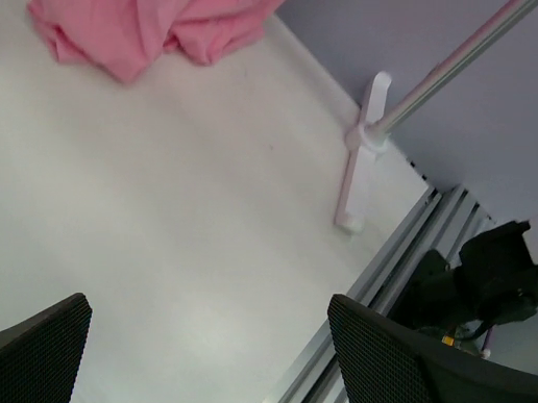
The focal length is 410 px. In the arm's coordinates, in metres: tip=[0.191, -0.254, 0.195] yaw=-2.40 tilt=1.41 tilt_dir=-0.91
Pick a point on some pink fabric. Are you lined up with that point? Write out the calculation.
Pink fabric: pixel (121, 35)
Going straight down, the gripper lands at: (96, 393)
Offset right in the image ≈ -0.038 m (measured in the arm's xy plane; from this camera angle, the point appears right of the landing spot)
Offset up in the image ≈ 0.329 m
Image right, in the arm's axes = (cos(yaw), sin(yaw)) = (cos(-2.40), sin(-2.40)) = (-0.737, -0.675)
Image up, in the arm's axes = (-sin(yaw), cos(yaw)) = (0.675, -0.737)
Move = offset right × image right + offset up × image up = -0.038 × (-0.737, -0.675) + 0.329 × (0.675, -0.737) = (0.250, -0.217) m
Goal = tip + move = (0.191, -0.254) + (0.250, -0.217) = (0.441, -0.471) m
Length of the move = √(0.250² + (-0.217)²) = 0.331 m
Lined up (within 0.02 m)? 0.331 ≥ 0.02, so no
